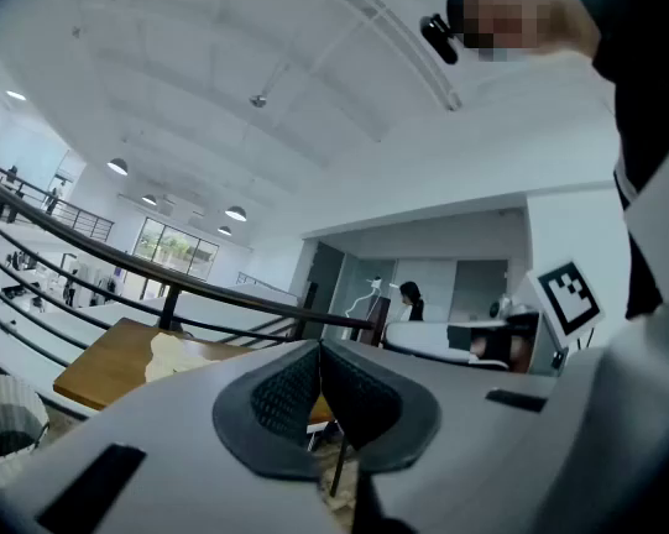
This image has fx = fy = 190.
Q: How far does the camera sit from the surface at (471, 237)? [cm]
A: 287.0cm
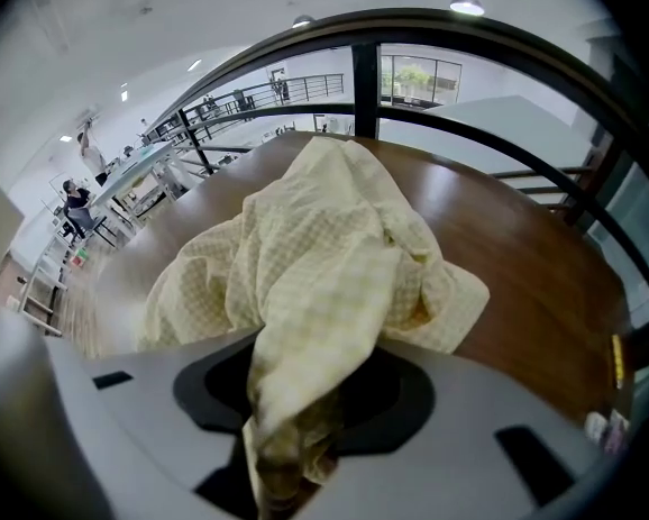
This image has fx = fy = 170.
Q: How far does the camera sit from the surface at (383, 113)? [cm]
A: 31.4cm
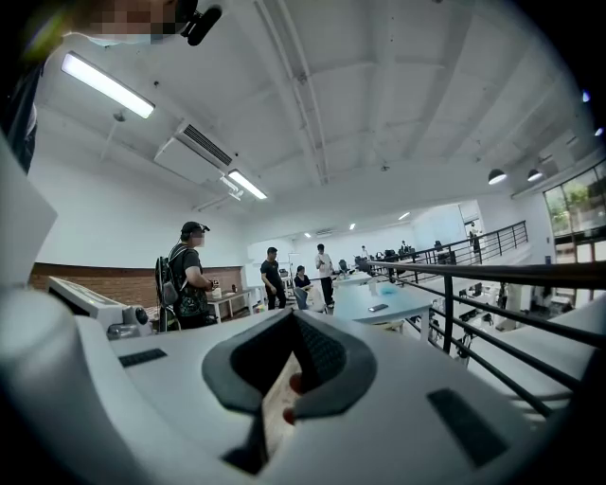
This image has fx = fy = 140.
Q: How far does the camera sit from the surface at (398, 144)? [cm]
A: 258.0cm
